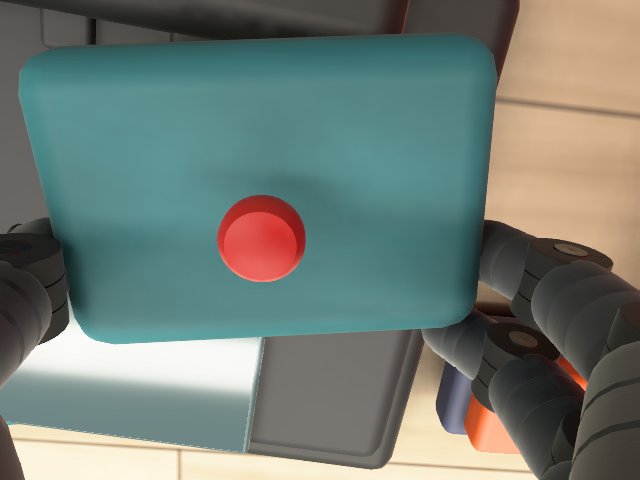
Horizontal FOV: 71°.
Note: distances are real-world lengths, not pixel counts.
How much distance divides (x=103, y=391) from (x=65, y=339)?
0.033m

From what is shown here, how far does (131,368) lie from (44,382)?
0.045 meters

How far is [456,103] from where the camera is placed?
0.116 metres

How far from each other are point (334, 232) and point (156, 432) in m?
0.172

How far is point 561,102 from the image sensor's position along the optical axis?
0.857ft

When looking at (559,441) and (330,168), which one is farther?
(330,168)

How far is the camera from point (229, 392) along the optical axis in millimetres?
225

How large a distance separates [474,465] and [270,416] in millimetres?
212

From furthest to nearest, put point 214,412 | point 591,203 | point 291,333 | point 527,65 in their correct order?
1. point 591,203
2. point 527,65
3. point 214,412
4. point 291,333

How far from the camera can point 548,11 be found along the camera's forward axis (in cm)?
24.4

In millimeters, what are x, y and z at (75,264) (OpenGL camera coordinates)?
(-70, -7, -128)

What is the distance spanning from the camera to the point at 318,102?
115 millimetres

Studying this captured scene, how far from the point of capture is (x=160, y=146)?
11.7 centimetres

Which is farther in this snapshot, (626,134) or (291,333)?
(626,134)

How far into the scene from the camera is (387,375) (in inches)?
9.12

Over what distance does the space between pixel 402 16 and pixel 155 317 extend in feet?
0.447

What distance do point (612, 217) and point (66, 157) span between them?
306 millimetres

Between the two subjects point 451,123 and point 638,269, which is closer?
point 451,123

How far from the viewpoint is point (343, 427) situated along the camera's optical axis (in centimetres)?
24.2

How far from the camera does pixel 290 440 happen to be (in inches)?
9.62

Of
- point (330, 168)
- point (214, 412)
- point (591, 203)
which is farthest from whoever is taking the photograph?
point (591, 203)

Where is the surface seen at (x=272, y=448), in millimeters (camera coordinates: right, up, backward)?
(-30, -132, -284)

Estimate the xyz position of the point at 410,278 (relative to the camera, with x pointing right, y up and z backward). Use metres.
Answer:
(0.027, -0.011, -0.133)
